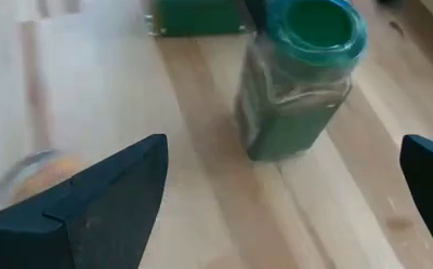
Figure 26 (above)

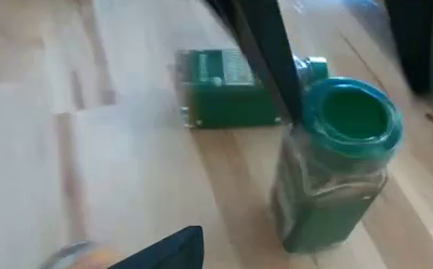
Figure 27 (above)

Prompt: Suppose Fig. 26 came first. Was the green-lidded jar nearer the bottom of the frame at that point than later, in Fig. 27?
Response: no

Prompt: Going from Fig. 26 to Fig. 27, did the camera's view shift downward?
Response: no

